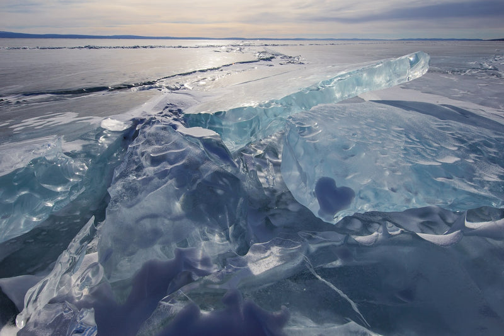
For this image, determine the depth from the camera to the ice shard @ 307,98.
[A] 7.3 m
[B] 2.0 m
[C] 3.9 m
B
